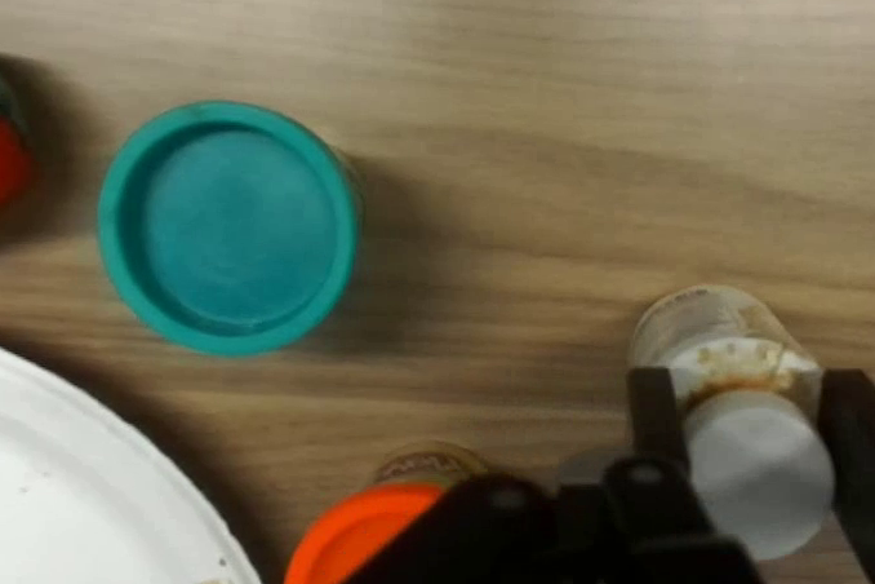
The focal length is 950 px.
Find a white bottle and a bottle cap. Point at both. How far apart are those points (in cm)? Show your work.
White bottle: pixel (713, 336), depth ≈ 17.7 cm
Bottle cap: pixel (759, 459), depth ≈ 15.7 cm
Gap across the image ≈ 2.0 cm
Depth gap = 17.7 - 15.7 = 2.0 cm
Total distance = sqrt(gap across the image^2 + depth gap^2) = sqrt(2.0^2 + 2.0^2) = 2.8 cm
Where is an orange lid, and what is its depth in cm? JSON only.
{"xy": [358, 526], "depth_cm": 20.1}
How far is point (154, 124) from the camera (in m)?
0.184
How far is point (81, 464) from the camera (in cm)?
24.0
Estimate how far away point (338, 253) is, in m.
0.189
